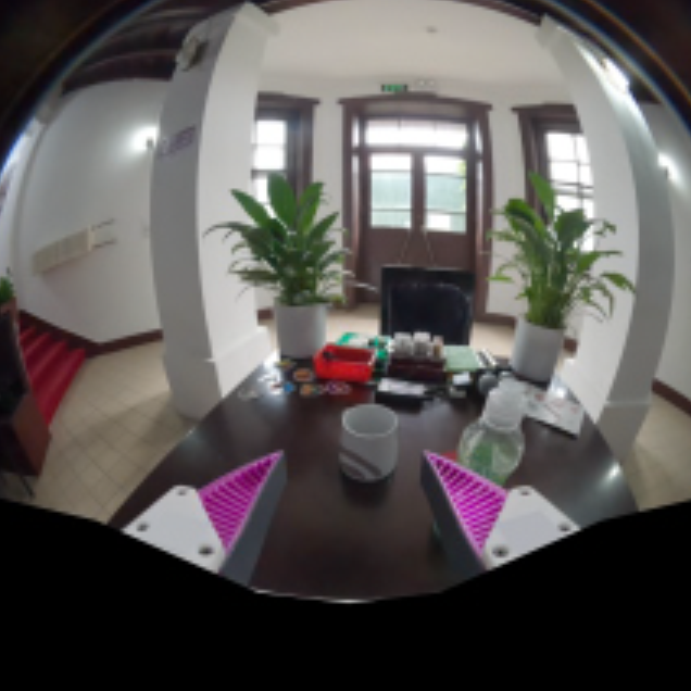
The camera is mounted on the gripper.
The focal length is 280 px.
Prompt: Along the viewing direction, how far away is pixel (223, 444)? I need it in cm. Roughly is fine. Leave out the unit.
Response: 47

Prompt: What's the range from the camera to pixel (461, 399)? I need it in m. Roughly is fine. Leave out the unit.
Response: 0.61

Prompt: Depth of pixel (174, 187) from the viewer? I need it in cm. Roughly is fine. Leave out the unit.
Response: 109

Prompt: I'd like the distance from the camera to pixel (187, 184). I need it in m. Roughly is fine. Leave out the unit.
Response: 1.07

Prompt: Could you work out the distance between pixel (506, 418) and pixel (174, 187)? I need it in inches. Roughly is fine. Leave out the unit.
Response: 63

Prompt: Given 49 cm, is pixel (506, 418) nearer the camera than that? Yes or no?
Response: yes

